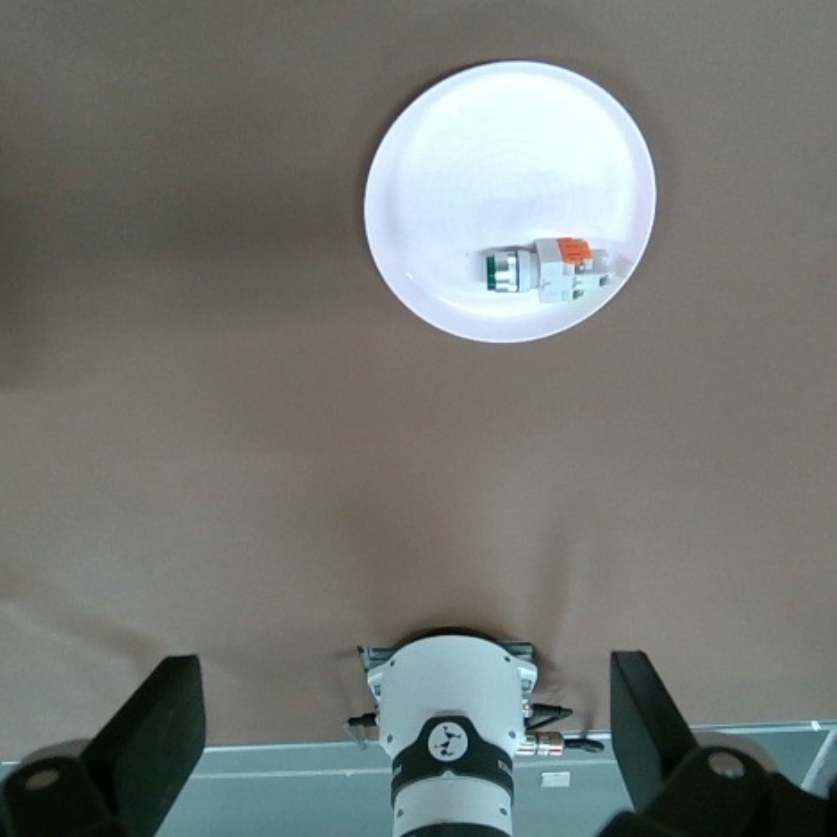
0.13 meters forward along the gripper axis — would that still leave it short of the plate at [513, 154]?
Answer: yes
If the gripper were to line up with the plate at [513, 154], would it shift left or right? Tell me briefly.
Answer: To center on the plate at [513, 154], the arm must translate right.
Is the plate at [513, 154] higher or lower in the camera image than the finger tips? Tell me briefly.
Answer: The plate at [513, 154] is higher in the camera image.
